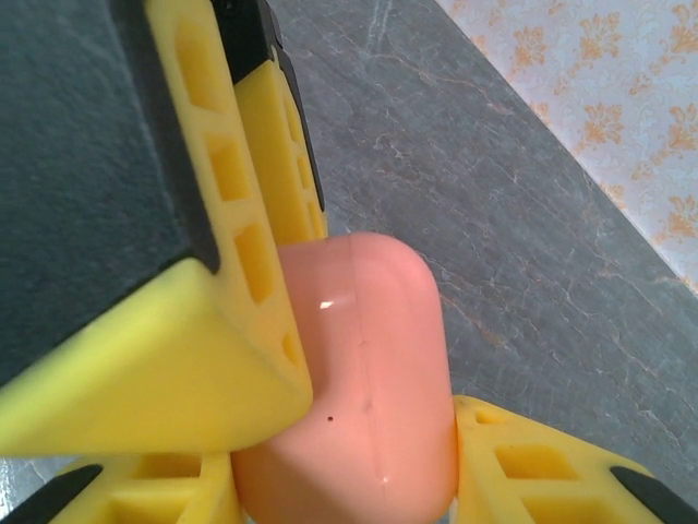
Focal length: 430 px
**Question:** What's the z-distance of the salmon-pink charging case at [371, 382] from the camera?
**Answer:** 7.2 centimetres.

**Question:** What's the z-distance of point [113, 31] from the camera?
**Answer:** 3.6 centimetres.

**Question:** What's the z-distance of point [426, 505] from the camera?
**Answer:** 7.5 centimetres.

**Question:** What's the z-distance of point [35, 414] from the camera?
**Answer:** 4.8 centimetres.

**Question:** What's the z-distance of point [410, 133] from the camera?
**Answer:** 48.0 centimetres.

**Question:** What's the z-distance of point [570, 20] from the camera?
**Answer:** 49.5 centimetres.

